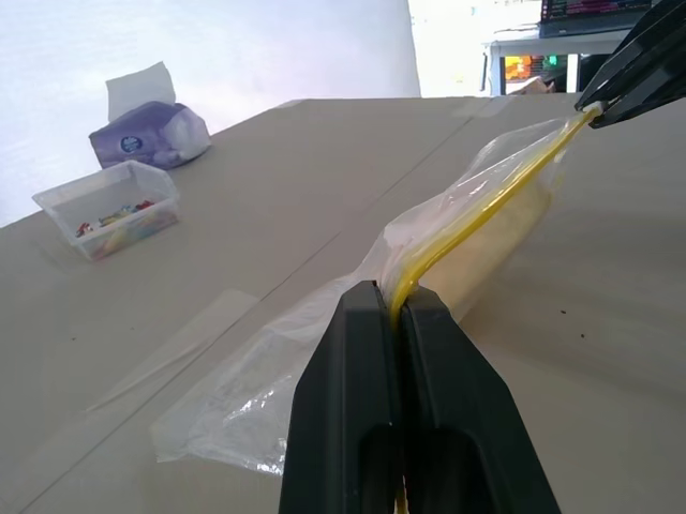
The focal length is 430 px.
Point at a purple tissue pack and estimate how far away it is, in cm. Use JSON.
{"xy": [161, 134], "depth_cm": 61.6}
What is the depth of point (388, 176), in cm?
44.8
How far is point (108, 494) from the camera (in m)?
0.198
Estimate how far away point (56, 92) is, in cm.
73.4
